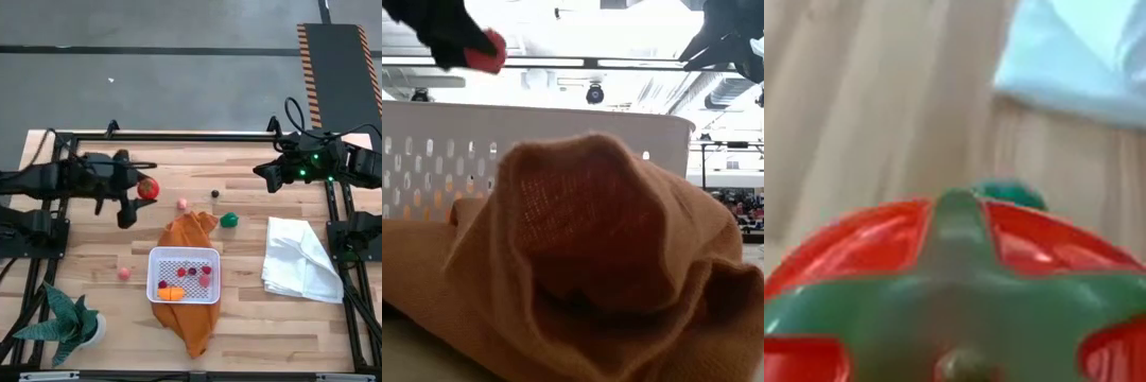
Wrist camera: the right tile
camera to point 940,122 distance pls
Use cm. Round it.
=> Around 49 centimetres.
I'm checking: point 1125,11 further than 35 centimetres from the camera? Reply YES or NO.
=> YES.
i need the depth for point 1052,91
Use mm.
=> Around 500 millimetres.
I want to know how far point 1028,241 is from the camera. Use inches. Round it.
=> Around 3 inches.
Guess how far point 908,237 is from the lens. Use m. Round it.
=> Around 0.09 metres.
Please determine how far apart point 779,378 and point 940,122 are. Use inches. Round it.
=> Around 17 inches.
